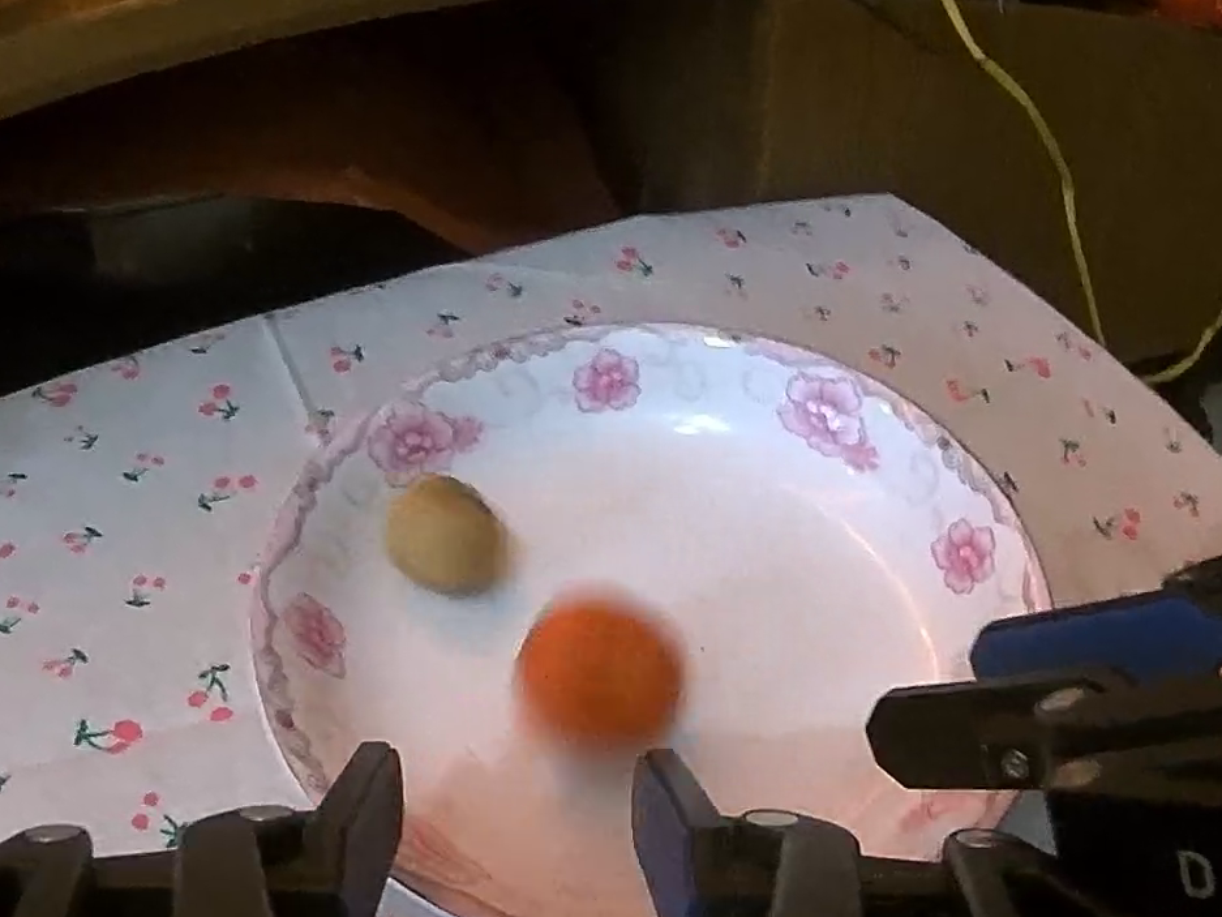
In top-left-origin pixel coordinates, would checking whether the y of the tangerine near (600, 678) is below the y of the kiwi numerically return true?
no
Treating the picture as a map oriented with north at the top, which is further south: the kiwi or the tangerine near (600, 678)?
the tangerine
